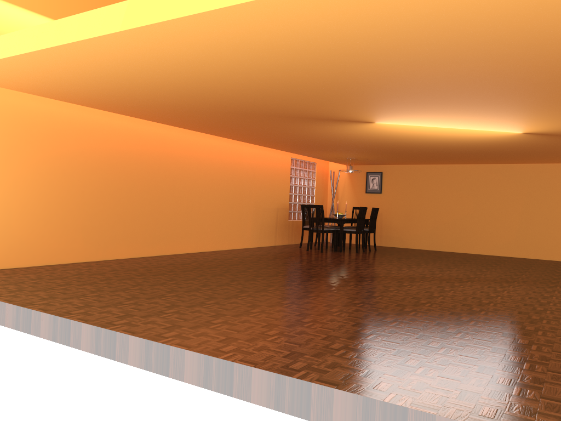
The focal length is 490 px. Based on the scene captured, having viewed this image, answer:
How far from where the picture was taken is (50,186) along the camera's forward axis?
17.3 ft

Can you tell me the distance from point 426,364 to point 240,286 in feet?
7.63

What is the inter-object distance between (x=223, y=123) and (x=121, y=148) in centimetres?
135

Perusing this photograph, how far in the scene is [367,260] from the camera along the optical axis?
7.29 meters

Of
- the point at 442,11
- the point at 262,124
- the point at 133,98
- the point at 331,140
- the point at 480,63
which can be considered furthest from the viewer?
the point at 331,140

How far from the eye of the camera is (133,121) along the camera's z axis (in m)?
6.21

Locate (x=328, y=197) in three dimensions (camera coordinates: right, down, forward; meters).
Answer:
(1.09, -0.29, 10.94)

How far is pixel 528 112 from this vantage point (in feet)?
14.7

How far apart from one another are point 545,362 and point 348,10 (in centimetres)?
206

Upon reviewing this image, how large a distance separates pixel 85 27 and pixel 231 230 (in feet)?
17.3

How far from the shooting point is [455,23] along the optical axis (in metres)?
2.46

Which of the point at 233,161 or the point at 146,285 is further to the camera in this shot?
the point at 233,161

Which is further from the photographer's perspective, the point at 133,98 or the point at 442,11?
the point at 133,98

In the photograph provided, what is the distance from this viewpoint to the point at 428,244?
976 centimetres

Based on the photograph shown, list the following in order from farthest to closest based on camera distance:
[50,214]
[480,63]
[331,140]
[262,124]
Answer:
[331,140]
[262,124]
[50,214]
[480,63]

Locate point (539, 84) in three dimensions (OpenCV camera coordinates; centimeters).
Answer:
(187, -91, 351)

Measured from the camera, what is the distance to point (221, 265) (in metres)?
5.90

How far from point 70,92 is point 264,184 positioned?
4678mm

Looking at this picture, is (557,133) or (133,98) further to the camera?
(557,133)

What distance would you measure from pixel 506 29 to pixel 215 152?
5.53m

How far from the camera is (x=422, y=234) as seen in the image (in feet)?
32.2

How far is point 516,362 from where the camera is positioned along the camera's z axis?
251cm

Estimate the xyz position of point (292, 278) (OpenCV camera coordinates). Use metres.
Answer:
(0.12, 0.71, 5.12)
